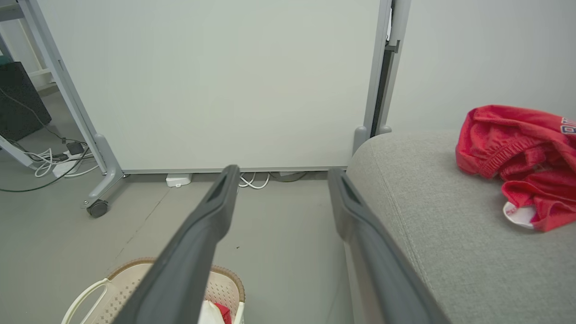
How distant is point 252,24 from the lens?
0.597 meters

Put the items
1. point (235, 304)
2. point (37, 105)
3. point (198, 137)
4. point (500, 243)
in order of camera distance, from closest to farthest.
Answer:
point (500, 243), point (235, 304), point (198, 137), point (37, 105)

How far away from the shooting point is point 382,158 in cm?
41.1

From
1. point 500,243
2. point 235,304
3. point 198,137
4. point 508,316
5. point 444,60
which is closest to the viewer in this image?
point 508,316

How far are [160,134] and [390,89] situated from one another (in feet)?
2.577

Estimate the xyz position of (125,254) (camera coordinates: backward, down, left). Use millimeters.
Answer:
(-641, 273, 480)

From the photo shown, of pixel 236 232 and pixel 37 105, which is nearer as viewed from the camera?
pixel 236 232

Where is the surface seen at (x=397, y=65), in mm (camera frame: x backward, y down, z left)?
(-641, -278, -314)

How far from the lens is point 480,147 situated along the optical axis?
29.0 centimetres

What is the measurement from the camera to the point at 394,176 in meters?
0.359

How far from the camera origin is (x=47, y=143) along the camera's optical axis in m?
1.261

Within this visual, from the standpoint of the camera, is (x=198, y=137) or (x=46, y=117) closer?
(x=198, y=137)

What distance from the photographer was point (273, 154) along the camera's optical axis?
82.1 centimetres

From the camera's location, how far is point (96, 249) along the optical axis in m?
0.659

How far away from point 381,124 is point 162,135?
765 mm

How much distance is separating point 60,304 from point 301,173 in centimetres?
81.6

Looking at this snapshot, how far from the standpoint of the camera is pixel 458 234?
245 millimetres

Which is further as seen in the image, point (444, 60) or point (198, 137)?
point (198, 137)

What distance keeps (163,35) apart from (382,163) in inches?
26.27

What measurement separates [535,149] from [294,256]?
54.1cm

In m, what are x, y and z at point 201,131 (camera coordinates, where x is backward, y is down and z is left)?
(-0.778, -0.105, 0.303)

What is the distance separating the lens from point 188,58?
0.648 m

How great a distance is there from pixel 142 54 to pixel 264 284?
0.734m
